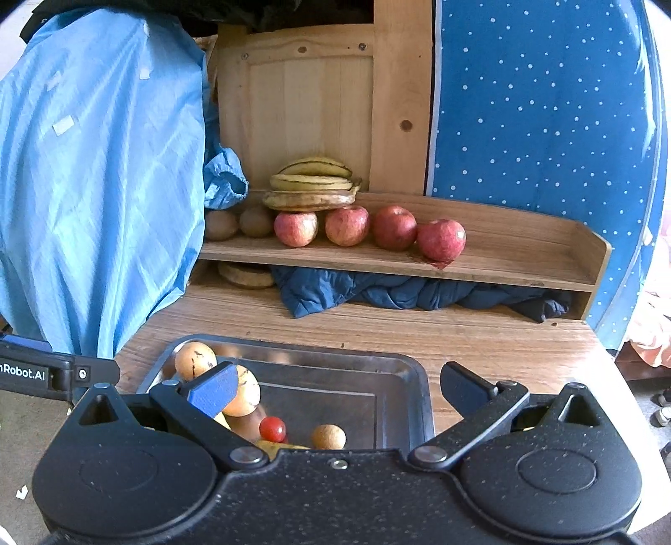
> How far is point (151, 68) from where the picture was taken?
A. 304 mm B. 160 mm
A.
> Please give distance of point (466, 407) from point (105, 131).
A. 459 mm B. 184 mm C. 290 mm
A.
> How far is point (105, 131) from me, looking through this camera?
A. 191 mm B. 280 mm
B.
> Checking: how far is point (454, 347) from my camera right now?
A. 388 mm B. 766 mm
A.
